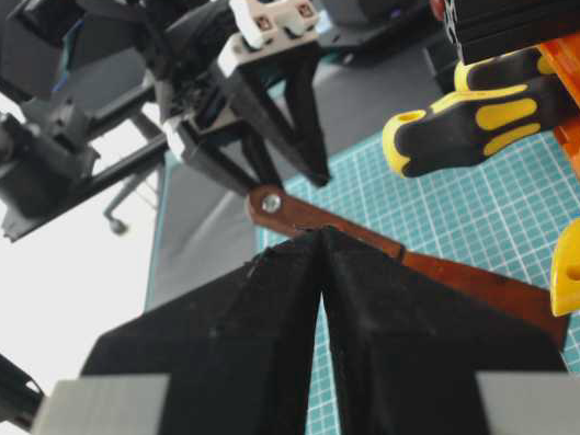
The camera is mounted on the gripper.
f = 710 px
Input: The spot at x=159, y=272 — depth? Tell me briefly.
Output: Maybe 655 millimetres.
Input: If I'm looking through this camera, how far away is the spot at x=531, y=261? Tell me briefly.
Output: Approximately 438 millimetres.
Input: camera to the spot at x=71, y=107 distance pls
Tell me briefly.
Output: About 902 millimetres.
Input: From the camera's point of view, which is nearer: the spot at x=417, y=195 or the spot at x=332, y=47? Answer in a sentence.
Output: That's the spot at x=417, y=195.
Input: Along the viewing direction, how far away is the spot at x=409, y=427? Answer in a sentence.
Output: That's 49 millimetres.
Input: Check whether the distance from the camera to the spot at x=316, y=239 exceeds 200 millimetres. (Y/N)
Output: N
Input: Roughly how far is the spot at x=316, y=239 from the spot at x=332, y=47 in the actual scene? Tell me briefly.
Output: Roughly 623 millimetres in a straight line.
